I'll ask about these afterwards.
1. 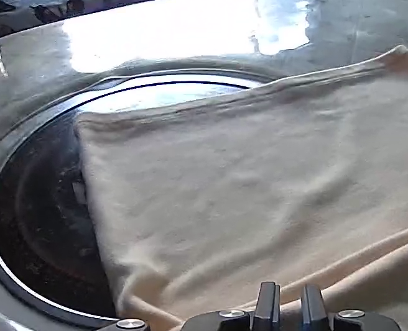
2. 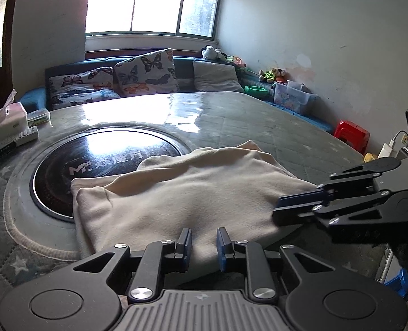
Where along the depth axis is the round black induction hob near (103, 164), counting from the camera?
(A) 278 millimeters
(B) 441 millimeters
A
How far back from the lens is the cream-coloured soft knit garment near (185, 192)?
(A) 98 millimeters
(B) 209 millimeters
B
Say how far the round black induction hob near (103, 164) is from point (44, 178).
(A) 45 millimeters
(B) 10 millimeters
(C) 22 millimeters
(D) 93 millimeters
D
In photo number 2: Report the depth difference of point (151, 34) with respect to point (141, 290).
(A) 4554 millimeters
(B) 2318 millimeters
B
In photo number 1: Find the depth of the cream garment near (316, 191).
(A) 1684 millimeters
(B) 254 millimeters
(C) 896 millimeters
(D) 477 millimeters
B
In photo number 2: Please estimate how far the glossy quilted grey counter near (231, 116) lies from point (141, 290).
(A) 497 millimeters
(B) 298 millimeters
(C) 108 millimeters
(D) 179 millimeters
A
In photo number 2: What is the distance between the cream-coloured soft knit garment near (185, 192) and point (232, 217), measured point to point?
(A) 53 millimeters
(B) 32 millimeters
A
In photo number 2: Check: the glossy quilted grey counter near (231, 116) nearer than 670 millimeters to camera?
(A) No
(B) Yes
B
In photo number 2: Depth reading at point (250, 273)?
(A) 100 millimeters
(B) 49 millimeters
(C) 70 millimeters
C
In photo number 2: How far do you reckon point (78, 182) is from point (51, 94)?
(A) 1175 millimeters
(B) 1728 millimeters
B
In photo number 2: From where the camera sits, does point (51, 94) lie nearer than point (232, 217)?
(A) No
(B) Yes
A
